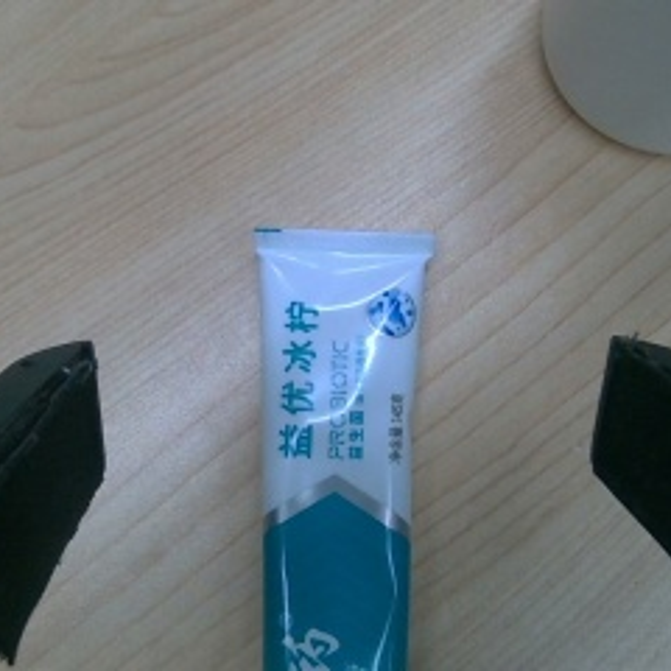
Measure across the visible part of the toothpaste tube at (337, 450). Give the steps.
True span: about 3.5 cm
Edges: (264, 450), (409, 450)
Span in the image = 409 - 264 = 145 px
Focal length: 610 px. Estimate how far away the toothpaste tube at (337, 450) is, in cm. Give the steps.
Depth = focal length * true span / span in the image = 610 * 3.5 / 145 = 14.7 cm
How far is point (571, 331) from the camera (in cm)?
16.0
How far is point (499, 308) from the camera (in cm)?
16.2
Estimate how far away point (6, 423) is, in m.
0.071
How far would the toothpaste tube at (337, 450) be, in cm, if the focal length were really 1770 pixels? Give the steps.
Depth = focal length * true span / span in the image = 1770 * 3.5 / 145 = 42.7 cm
